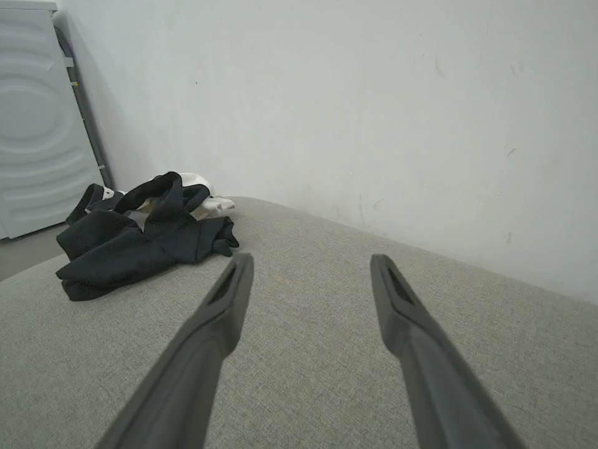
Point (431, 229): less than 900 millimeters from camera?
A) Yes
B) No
A) Yes
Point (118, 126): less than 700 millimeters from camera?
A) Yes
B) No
B) No
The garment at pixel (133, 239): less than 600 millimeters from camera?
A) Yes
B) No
A) Yes
